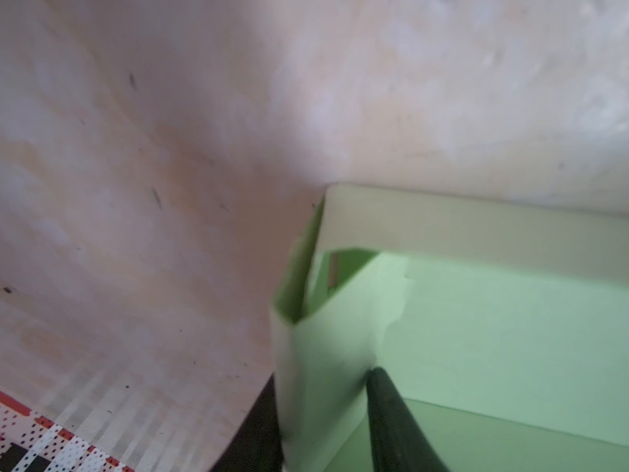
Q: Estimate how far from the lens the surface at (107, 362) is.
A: About 185 mm.
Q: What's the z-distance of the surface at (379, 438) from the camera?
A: About 73 mm.
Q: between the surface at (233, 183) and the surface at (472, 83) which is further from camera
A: The surface at (233, 183).
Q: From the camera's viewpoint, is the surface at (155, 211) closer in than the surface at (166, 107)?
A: Nope.
